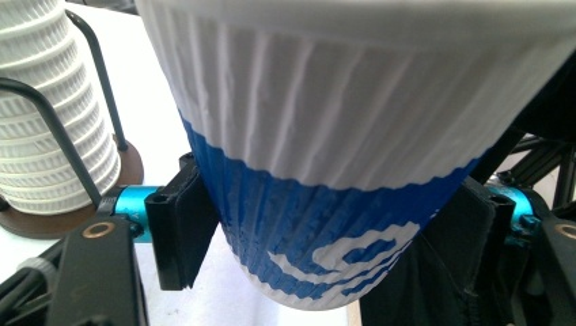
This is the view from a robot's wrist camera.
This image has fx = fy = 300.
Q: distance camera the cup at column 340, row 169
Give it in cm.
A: 4.9
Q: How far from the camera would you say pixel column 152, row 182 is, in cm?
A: 26.3
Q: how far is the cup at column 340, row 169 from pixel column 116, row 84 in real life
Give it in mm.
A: 377
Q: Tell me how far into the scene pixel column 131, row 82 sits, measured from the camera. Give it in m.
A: 0.354
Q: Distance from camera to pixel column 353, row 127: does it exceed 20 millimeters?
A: Yes.
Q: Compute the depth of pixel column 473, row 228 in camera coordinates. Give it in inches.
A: 2.7
